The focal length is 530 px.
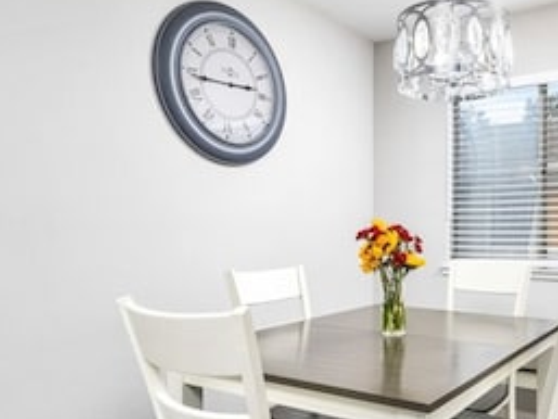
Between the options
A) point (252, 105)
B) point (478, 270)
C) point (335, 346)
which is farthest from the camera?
point (252, 105)

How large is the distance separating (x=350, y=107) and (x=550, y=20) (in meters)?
1.34

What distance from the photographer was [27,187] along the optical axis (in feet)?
7.09

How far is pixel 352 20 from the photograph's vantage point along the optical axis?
3.33 meters

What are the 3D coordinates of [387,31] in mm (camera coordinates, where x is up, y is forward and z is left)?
(1169, 3432, -747)

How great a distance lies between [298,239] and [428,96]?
1349 mm

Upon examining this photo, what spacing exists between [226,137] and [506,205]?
5.47 ft

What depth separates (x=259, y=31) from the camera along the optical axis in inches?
114

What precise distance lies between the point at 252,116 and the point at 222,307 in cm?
96

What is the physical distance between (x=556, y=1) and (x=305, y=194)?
1819 millimetres

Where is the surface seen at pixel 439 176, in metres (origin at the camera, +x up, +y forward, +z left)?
(0.21, 3.29, -1.07)

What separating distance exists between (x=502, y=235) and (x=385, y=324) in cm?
157

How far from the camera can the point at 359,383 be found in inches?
50.9

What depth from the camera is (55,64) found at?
2240mm

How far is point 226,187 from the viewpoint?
2.75 meters

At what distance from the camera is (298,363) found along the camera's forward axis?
153 cm

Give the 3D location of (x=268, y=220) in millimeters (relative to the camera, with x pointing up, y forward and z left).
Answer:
(-61, 2938, 9)

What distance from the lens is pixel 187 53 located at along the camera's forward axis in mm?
2589

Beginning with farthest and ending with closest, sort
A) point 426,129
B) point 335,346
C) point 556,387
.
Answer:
point 426,129 → point 335,346 → point 556,387

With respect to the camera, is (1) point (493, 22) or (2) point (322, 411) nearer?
(2) point (322, 411)

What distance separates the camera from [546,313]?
8.95 ft

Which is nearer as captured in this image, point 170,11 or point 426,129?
point 170,11

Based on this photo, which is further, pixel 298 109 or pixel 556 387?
pixel 298 109
